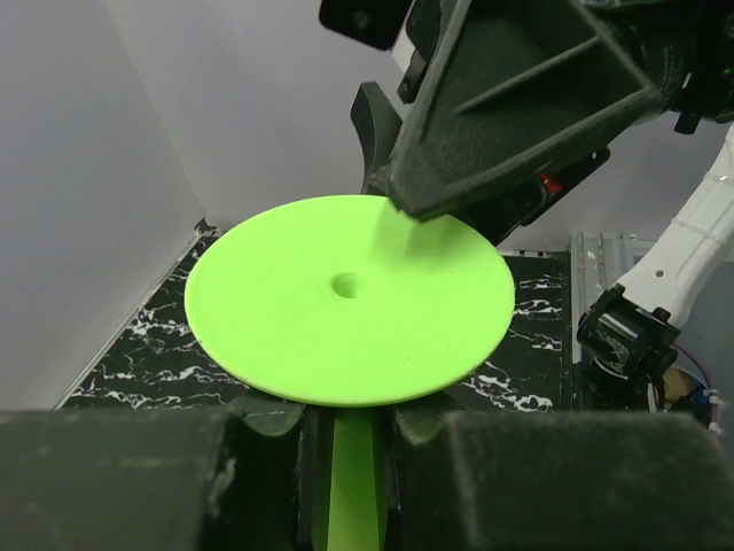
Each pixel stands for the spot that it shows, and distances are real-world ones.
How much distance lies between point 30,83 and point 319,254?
73.3 cm

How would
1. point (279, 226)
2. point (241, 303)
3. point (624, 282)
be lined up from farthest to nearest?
point (624, 282) → point (279, 226) → point (241, 303)

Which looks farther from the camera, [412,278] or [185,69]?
[185,69]

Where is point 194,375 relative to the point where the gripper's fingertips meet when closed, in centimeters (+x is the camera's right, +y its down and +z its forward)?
(-24.5, 12.7, 52.3)

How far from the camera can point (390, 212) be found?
0.123m

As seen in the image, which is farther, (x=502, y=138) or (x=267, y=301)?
(x=502, y=138)

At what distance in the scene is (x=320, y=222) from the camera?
120mm

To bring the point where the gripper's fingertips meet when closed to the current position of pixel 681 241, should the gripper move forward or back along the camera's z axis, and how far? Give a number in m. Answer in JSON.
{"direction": "forward", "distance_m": 0.273}

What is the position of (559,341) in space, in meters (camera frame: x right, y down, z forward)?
(0.270, 0.085, 0.603)

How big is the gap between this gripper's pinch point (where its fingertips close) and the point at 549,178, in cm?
9.1

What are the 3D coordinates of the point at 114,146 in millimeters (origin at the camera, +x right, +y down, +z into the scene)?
(-416, -225, 757)

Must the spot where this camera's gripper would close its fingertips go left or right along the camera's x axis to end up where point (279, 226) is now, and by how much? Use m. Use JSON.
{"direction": "left", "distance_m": 0.019}

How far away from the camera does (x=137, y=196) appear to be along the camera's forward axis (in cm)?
81.6

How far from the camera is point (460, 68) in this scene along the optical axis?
12.6 cm

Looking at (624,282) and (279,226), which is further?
(624,282)

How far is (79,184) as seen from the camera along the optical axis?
70.9 centimetres

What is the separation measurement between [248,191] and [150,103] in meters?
0.231

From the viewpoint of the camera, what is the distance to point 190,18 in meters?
0.670

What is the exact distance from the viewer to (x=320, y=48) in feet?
2.096

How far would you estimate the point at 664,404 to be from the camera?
511 mm

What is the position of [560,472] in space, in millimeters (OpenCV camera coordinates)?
(14, 13, 31)

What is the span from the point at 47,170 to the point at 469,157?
2.443 ft

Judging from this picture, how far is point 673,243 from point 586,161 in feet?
1.153

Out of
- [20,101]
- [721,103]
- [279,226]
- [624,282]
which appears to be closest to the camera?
[279,226]

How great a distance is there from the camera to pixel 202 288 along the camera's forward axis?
99 mm

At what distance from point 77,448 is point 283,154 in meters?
0.805

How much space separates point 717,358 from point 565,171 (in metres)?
0.546
